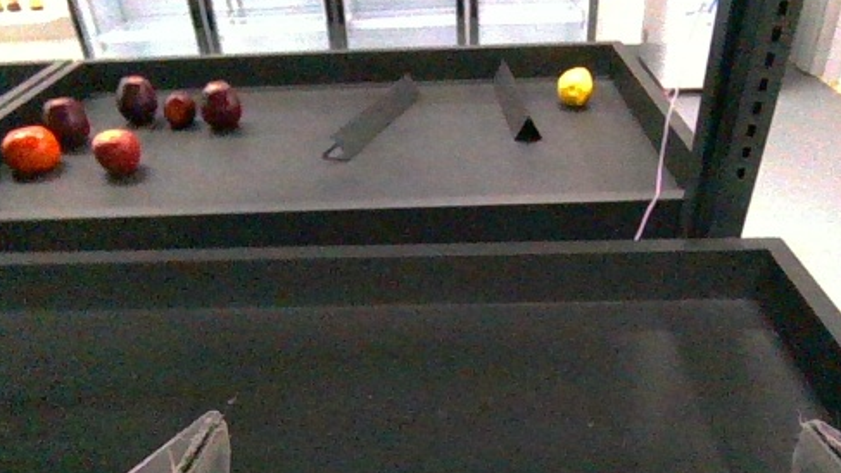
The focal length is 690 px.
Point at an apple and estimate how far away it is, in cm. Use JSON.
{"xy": [114, 145], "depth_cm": 112.2}
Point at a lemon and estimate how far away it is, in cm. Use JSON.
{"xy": [575, 81], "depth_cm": 135.5}
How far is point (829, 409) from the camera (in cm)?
65.6
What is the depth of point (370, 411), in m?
0.676
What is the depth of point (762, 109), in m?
0.742
